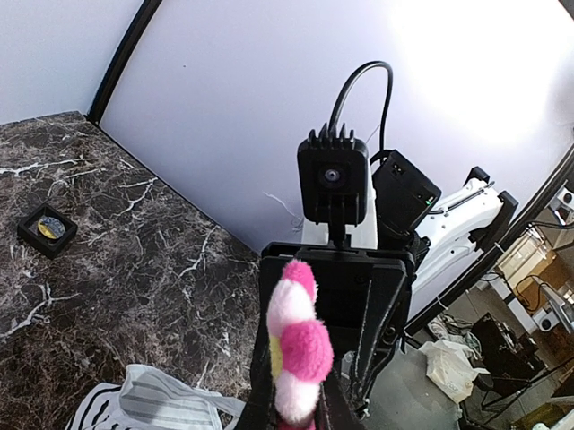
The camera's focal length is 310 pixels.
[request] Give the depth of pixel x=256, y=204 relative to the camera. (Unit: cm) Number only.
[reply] 70.3
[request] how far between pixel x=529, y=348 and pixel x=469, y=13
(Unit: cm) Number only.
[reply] 413.3
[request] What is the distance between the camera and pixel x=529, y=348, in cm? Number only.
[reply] 275.4
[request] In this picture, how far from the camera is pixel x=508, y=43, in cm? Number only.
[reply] 46.7
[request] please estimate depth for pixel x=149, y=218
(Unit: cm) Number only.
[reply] 53.0
